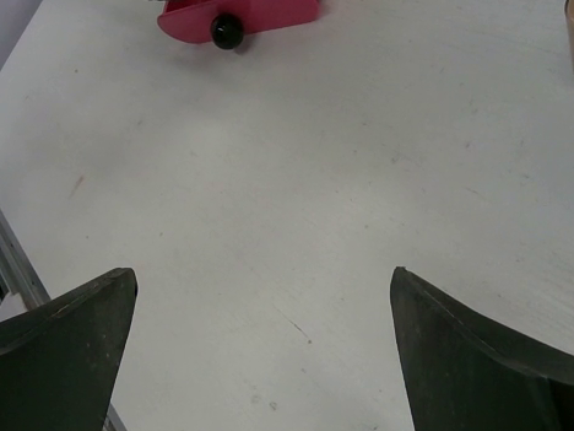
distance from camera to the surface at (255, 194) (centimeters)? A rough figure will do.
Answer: Maybe 38cm.
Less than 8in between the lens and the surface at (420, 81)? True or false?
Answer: False
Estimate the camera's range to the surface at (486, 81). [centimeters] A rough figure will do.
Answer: The surface at (486, 81) sits about 30cm away.
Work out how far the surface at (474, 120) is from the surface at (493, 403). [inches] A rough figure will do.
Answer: I get 10in.
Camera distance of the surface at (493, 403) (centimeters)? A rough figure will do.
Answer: That's 8cm.
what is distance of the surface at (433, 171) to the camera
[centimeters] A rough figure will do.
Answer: Close to 30cm.
